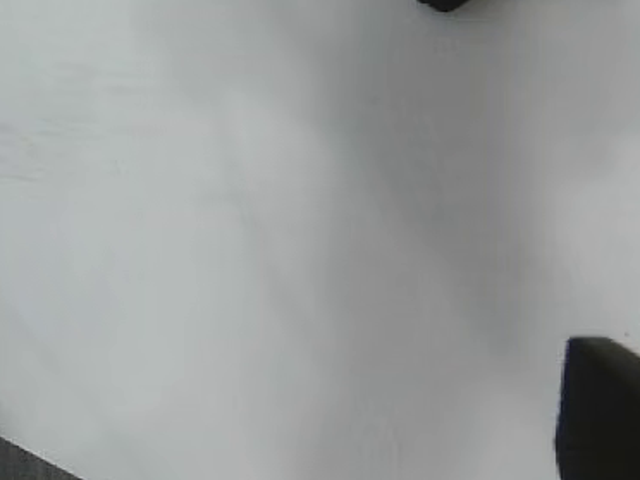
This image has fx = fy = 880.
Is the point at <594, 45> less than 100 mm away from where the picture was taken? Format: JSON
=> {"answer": false}
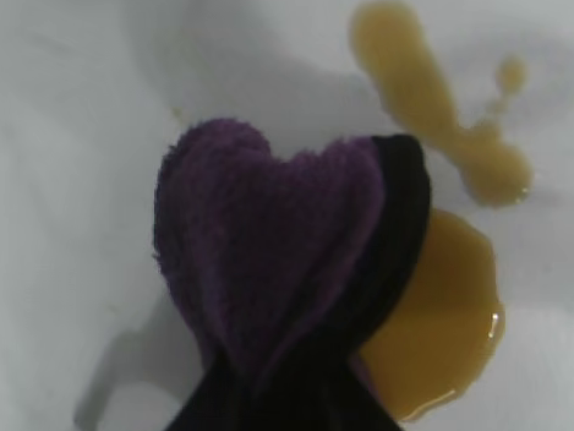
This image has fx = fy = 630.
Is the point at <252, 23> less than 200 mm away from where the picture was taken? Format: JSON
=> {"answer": true}
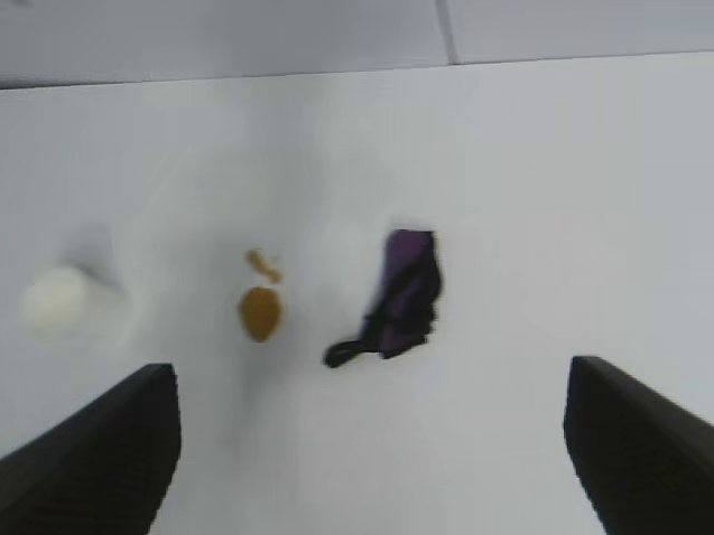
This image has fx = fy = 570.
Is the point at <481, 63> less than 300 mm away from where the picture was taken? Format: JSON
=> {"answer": false}
